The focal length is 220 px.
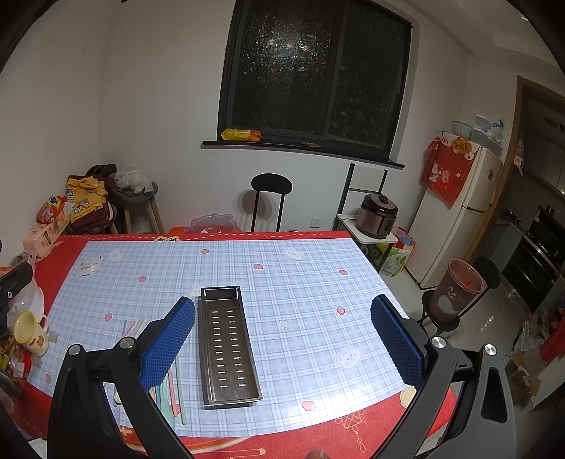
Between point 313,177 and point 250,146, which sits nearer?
point 250,146

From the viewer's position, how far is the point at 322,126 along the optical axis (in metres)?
1.432

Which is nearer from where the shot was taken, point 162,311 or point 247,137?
point 162,311

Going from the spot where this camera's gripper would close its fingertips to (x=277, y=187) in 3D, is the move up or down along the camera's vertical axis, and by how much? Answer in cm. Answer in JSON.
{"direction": "up", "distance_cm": 32.3}

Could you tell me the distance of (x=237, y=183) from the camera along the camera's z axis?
1415mm

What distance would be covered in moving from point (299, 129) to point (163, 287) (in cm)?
134.0

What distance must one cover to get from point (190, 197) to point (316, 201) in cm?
92.2

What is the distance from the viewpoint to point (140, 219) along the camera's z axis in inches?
53.14

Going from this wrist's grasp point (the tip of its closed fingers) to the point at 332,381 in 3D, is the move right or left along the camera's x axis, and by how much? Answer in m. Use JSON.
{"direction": "right", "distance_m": 0.106}

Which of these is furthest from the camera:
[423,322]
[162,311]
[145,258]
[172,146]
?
[423,322]

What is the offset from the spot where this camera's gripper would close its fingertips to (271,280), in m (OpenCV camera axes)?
(-0.031, 0.093, 0.484)

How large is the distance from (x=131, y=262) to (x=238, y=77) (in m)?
1.235

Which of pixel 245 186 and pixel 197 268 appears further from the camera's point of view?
pixel 245 186

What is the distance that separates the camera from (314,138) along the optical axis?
146.2cm

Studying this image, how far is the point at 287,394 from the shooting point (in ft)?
1.127

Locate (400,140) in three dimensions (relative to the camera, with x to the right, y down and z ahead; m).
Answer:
(0.997, -0.789, 1.499)

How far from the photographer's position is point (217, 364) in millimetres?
378

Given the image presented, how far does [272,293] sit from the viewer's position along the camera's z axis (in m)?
0.573

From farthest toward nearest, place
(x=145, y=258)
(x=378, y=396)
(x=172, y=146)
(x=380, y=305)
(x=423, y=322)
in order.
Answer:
(x=423, y=322) → (x=172, y=146) → (x=145, y=258) → (x=378, y=396) → (x=380, y=305)

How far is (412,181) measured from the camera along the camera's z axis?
1735mm

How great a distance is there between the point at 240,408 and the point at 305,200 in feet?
4.780

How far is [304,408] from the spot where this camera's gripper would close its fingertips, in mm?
358

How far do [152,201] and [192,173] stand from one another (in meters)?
0.319

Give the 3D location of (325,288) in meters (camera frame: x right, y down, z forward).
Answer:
(0.128, 0.156, 0.608)

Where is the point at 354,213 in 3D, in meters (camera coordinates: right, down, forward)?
(0.625, -0.181, 1.779)

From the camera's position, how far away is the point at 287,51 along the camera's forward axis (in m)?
1.058

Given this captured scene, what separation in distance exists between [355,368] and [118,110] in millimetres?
1693
